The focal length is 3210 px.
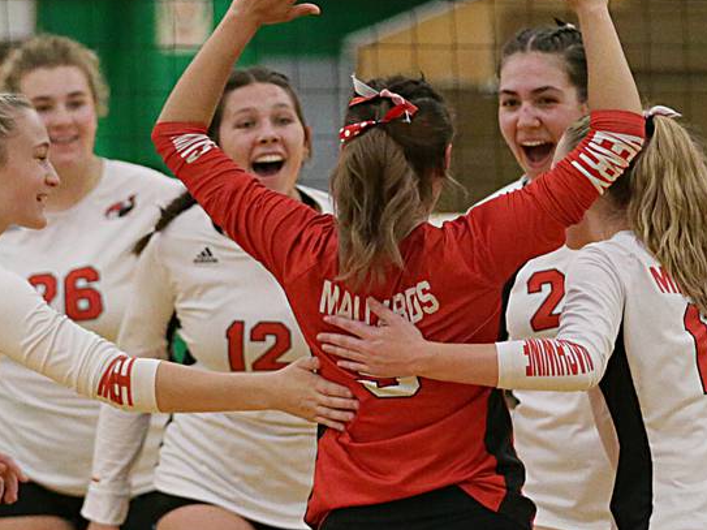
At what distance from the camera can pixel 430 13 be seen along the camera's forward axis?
2419 cm

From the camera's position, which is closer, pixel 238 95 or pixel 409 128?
pixel 409 128

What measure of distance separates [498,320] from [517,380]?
1.56 ft

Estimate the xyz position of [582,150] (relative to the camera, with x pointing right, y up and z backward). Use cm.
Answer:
(43, 22, -606)

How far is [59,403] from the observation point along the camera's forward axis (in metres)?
9.04

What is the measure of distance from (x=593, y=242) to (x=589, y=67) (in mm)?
488

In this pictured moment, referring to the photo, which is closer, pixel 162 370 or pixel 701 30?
pixel 162 370

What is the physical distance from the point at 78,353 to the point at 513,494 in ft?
3.09

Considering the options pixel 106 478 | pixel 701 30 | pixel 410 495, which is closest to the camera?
pixel 410 495

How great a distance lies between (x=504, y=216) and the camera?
6.00 meters

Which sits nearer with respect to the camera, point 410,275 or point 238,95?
point 410,275

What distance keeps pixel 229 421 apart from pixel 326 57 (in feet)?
57.8

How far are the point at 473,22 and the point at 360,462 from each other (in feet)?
52.7

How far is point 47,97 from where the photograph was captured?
9.28 metres

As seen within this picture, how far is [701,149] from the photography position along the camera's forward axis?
682 cm

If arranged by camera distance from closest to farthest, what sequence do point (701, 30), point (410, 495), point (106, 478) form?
point (410, 495) → point (106, 478) → point (701, 30)

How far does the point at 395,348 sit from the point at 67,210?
359 cm

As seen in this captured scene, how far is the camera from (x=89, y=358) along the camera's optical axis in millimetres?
6444

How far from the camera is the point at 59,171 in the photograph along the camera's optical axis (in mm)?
9258

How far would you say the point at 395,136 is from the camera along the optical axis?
608 cm

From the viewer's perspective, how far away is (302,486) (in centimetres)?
800

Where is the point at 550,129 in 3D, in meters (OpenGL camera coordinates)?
(0.47, 0.32, -7.63)

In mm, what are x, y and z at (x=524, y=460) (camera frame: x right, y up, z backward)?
(413, -472, -7761)
